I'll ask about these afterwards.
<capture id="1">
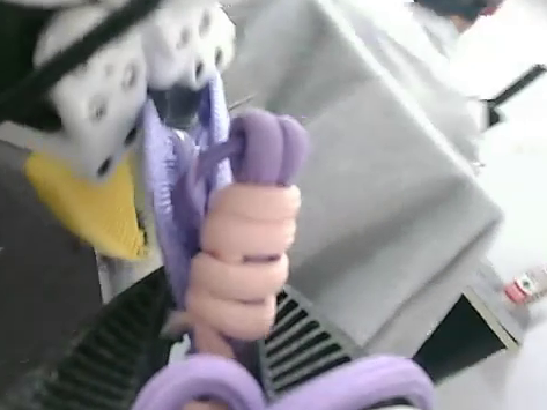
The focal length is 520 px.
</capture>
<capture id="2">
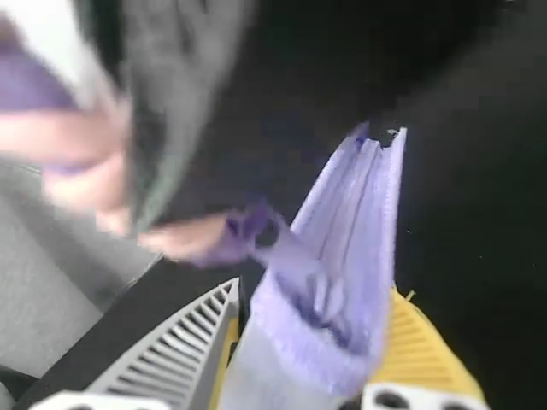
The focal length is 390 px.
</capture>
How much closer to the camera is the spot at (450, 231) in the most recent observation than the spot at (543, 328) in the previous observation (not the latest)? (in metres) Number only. 1.35
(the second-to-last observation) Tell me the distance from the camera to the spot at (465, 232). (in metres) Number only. 0.71
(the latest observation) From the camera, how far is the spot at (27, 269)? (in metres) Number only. 0.53
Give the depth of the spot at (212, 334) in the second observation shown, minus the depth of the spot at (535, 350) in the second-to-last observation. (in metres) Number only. -1.56
